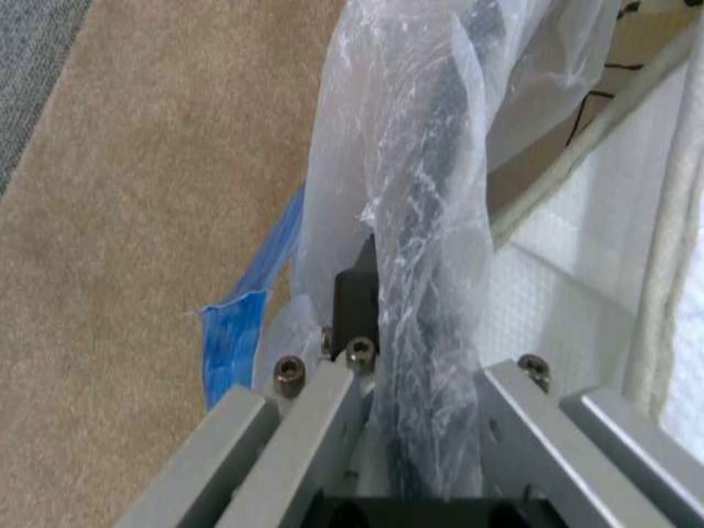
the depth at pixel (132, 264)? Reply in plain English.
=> Around 38.7 centimetres.
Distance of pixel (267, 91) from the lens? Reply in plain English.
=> Depth: 43.9 centimetres.
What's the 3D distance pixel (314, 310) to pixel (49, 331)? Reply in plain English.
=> About 36.2 centimetres, straight-line.
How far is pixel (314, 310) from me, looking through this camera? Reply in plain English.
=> Pixel (314, 310) sits about 15.9 centimetres away.
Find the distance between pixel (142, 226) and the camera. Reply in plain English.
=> 39.5 centimetres or so.
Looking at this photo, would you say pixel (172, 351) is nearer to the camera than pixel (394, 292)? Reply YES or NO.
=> NO.
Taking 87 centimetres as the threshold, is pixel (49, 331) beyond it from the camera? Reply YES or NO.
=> NO.
